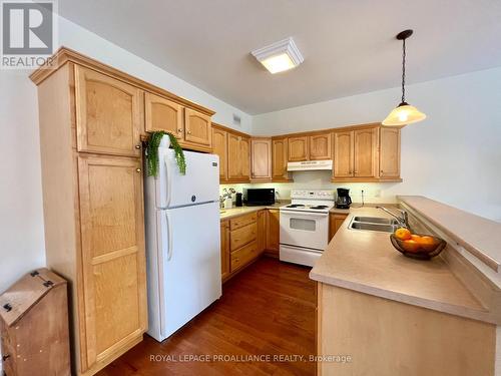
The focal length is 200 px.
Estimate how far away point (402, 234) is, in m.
1.206
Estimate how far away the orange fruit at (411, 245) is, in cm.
110.8
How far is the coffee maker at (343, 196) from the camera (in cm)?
321.7
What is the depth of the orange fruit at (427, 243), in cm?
108.4
